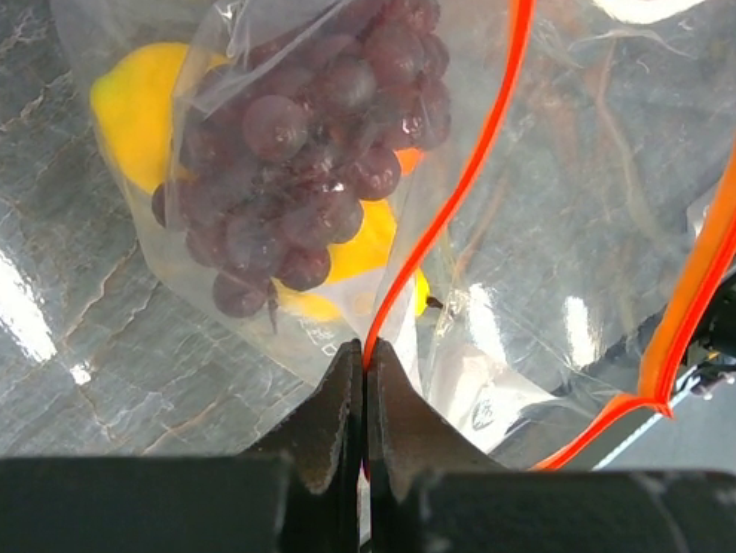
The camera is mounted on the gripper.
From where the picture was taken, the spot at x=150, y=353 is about 31.5cm away.
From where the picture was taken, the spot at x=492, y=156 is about 40.1cm away.
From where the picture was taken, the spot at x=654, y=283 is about 55.9cm away.
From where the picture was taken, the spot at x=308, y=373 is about 36.7cm away.
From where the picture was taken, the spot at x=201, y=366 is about 33.4cm away.
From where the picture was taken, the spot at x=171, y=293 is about 31.1cm away.
